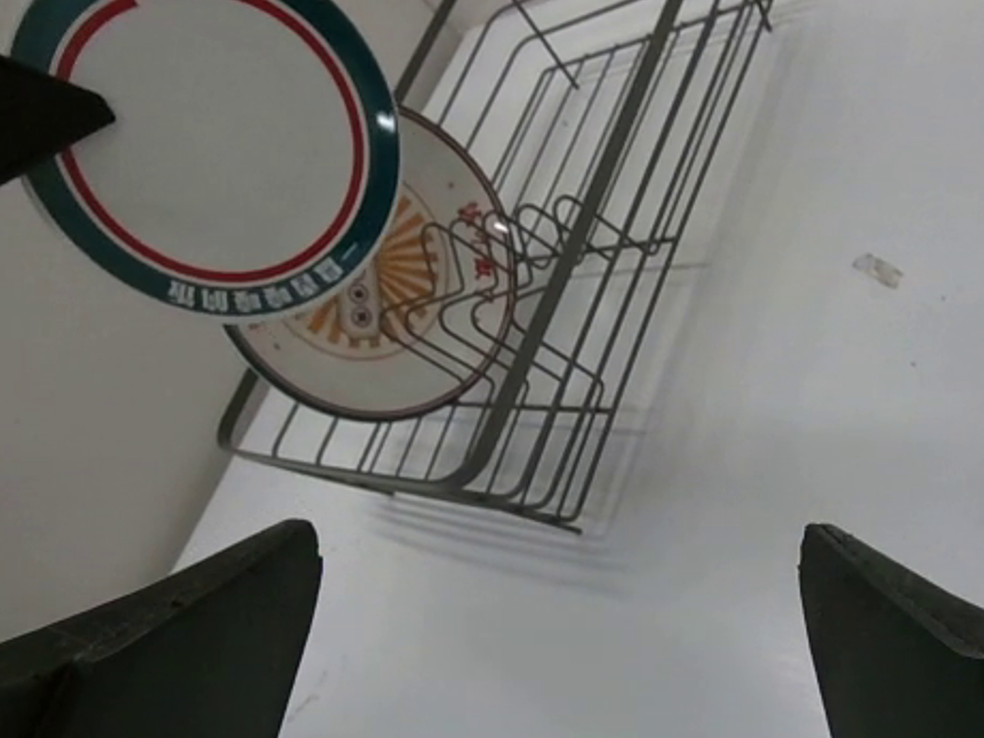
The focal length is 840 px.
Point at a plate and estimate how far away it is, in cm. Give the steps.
Location: (238, 189)
Edges: (86, 139), (392, 104)
Apparent span = √((392 − 86)² + (139 − 104)²) = 308 px
True span ≈ 14.1 cm
Depth = focal length × true span / apparent span = 840 × 14.1 / 308 = 38.5 cm
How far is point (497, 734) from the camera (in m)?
0.416
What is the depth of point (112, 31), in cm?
36.0
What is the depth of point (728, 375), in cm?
43.3
